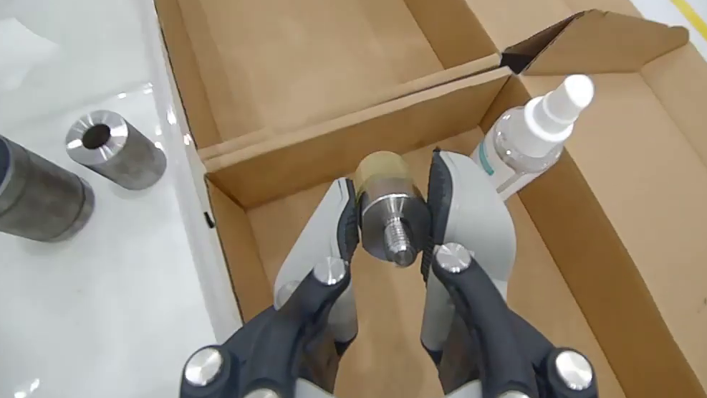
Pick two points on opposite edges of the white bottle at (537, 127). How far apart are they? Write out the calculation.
True span ~ 3.3 cm
Edges: (522, 107), (559, 156)
Span in the image = sqrt((559 - 522)**2 + (156 - 107)**2) = 61 px
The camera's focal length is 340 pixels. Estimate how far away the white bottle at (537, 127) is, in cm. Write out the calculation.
Depth = focal length * true span / span in the image = 340 * 3.3 / 61 = 18.4 cm
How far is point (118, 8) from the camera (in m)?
0.22
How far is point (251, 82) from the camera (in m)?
0.29
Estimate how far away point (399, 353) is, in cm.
23.2
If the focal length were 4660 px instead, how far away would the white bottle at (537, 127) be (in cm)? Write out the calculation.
Depth = focal length * true span / span in the image = 4660 * 3.3 / 61 = 252.1 cm
